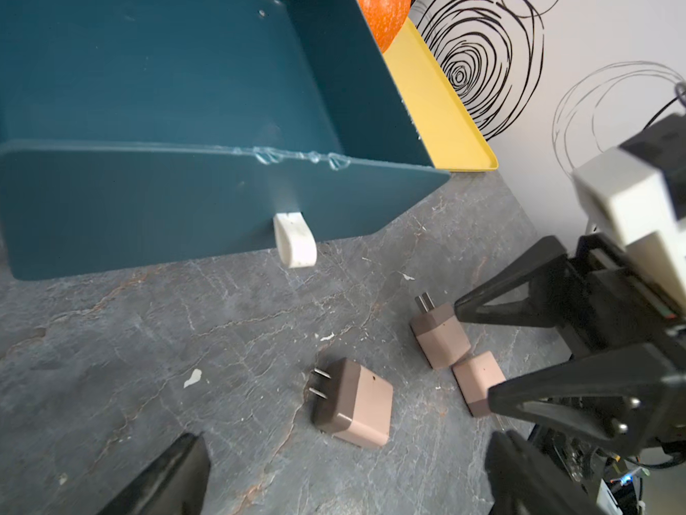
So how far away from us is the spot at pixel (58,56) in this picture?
15.2 centimeters
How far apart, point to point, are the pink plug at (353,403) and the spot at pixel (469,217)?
36.0 centimeters
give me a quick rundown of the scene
A grey marble-look surface has a few pinkish plug adapters on it, with a teal drawer with a small white pull at the upper left. A black robot gripper reaches in from the right, and behind it is a white wall with black scribbled circles. A yellow tray and something round and orange are near the top.
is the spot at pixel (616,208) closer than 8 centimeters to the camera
nope
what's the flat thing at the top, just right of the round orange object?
a yellow tray
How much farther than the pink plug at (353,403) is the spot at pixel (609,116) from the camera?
35.7 centimeters
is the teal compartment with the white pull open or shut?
open
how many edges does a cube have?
12
